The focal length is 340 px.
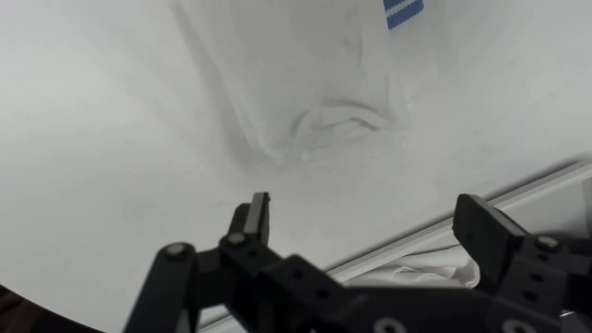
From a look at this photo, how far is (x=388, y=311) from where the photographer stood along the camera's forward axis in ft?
0.253

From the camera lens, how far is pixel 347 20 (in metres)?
0.289

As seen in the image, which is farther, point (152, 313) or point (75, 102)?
point (75, 102)

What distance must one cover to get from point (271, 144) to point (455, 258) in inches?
12.70

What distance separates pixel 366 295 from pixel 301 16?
0.255 m

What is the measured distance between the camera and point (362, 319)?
7.4 centimetres

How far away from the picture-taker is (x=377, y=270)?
1.626ft

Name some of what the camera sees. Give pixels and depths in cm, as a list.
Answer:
- towel (286, 59): 30.5 cm

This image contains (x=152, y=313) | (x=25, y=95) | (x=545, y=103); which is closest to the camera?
(x=152, y=313)

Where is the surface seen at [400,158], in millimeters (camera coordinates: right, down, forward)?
(116, -10, 386)

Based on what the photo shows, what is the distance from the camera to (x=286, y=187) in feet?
1.322

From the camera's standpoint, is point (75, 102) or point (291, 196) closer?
point (75, 102)

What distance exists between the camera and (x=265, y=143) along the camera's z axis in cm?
36.4

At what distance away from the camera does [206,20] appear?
28.4 cm

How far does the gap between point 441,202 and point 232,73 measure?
30.0cm

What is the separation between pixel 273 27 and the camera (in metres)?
0.287

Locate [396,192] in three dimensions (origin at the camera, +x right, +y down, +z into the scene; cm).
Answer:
(12.1, 3.0, 41.6)

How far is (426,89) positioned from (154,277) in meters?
0.311
